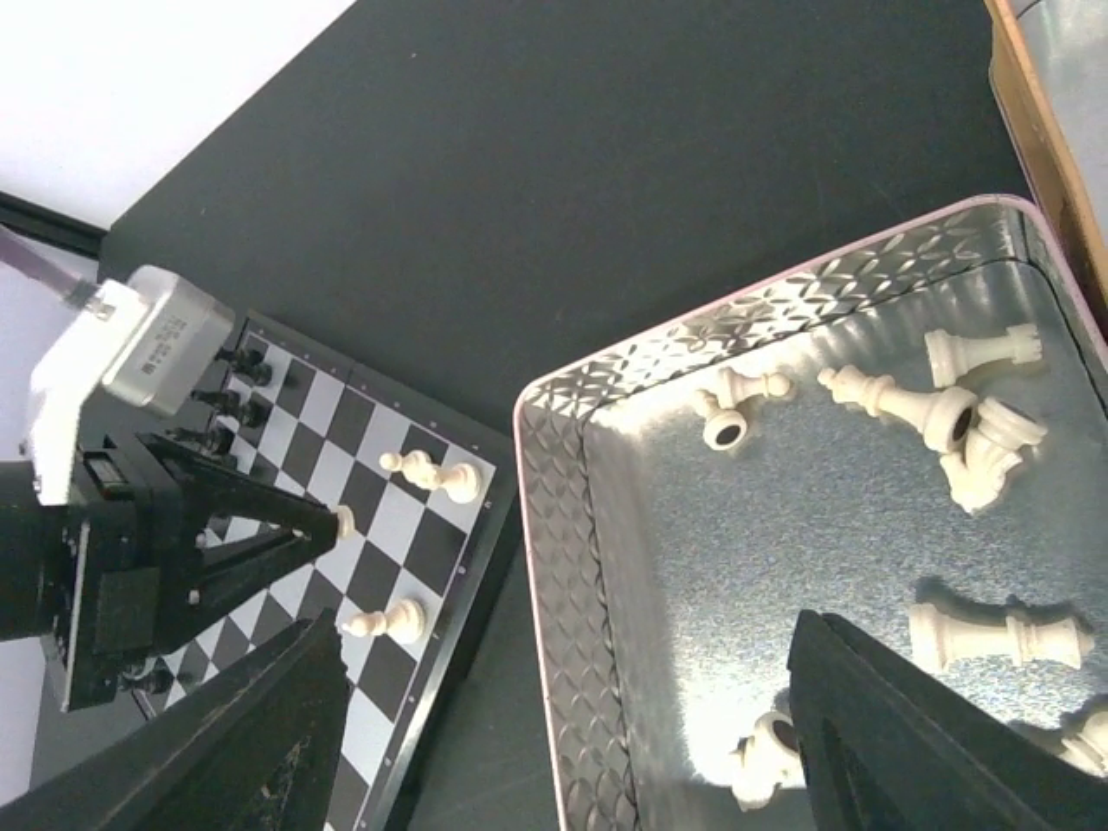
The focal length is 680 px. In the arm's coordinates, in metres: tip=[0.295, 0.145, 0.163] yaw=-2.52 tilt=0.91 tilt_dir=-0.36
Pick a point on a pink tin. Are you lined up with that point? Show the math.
Pink tin: pixel (563, 573)
Going straight down, the gripper lands at: (845, 625)
Gap right in the image ≈ -0.091 m
Gap up in the image ≈ 0.017 m
Image right, in the arm's axes = (cos(yaw), sin(yaw)) = (cos(-2.52), sin(-2.52)) = (-0.813, -0.582)
Image up, in the arm's axes = (-sin(yaw), cos(yaw)) = (0.582, -0.813)
Move = gap right · image right + gap up · image up = -0.091 · (-0.813, -0.582) + 0.017 · (0.582, -0.813) = (0.084, 0.039) m
Goal = tip + move = (0.295, 0.145) + (0.084, 0.039) = (0.379, 0.184) m
Length of the move = √(0.084² + 0.039²) = 0.093 m
Lined up (within 0.02 m)? 0.093 ≥ 0.02, so no
